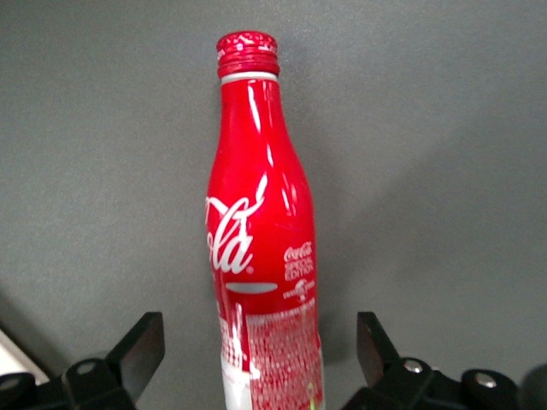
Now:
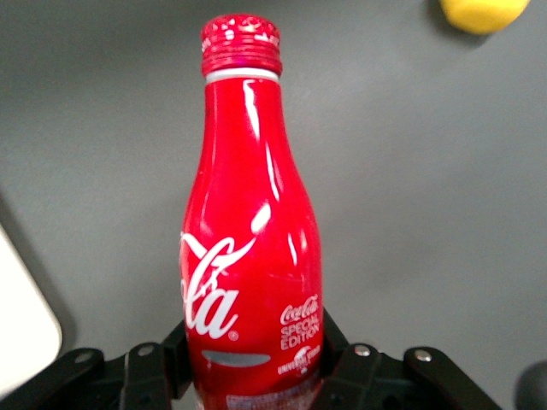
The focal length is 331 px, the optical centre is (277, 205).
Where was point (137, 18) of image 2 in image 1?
out of view
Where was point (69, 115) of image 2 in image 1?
out of view
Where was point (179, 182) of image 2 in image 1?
[168, 109]
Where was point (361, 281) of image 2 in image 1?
[525, 212]
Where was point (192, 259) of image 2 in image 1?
moved
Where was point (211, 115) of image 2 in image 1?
moved
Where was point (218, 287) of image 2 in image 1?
moved
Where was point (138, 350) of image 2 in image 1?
on the gripper
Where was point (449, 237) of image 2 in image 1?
out of view
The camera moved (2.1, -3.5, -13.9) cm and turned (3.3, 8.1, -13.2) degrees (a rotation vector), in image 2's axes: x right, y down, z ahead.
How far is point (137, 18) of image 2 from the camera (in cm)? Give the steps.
Match in image 1: out of view, so can't triangulate
Estimated depth ≈ 29.6 cm
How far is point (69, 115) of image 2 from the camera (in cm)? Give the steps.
Match in image 1: out of view, so can't triangulate
Estimated depth ≈ 29.1 cm
